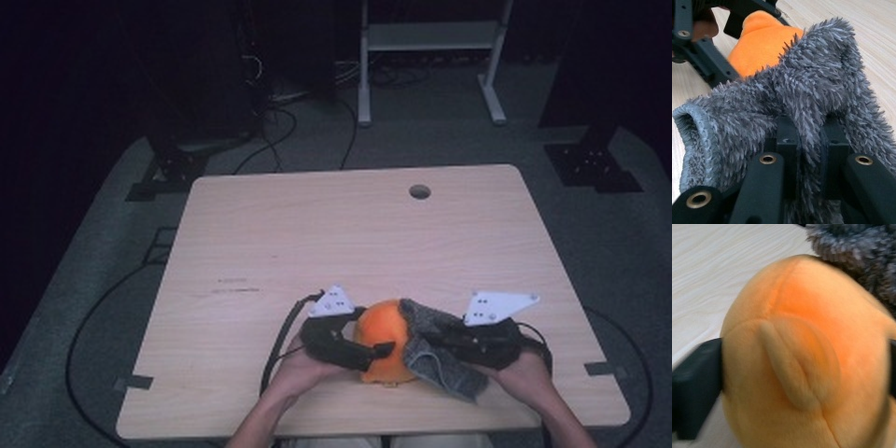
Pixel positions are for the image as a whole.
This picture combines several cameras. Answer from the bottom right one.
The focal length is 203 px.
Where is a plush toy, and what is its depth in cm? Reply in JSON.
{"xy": [807, 364], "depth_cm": 6.8}
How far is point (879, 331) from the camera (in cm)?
8.3
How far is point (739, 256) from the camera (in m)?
0.29
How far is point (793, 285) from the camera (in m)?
0.08
